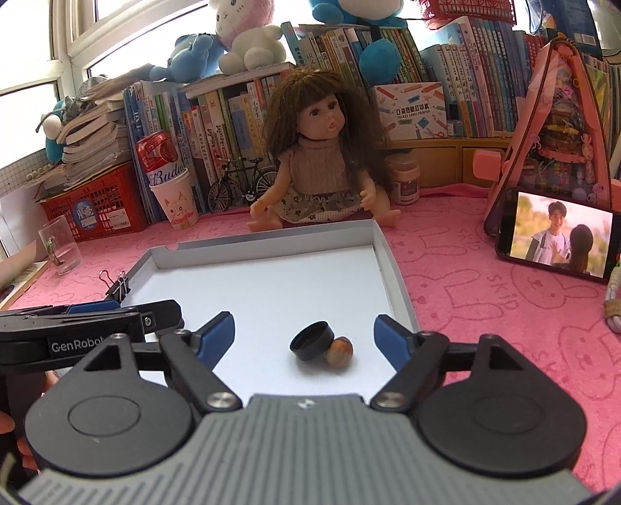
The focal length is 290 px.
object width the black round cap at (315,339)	3cm
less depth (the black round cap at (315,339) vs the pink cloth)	the black round cap
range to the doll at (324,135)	37cm
